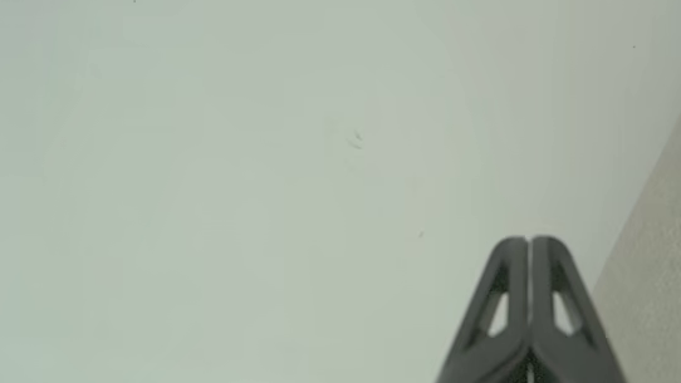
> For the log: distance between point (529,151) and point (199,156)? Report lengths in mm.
~358 millimeters
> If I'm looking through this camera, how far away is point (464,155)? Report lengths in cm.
~65.8 centimeters
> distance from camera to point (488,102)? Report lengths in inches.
~24.4 inches
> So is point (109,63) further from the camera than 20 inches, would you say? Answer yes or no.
yes
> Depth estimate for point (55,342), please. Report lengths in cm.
~96.4 centimeters
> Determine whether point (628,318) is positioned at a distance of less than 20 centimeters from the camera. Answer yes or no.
no
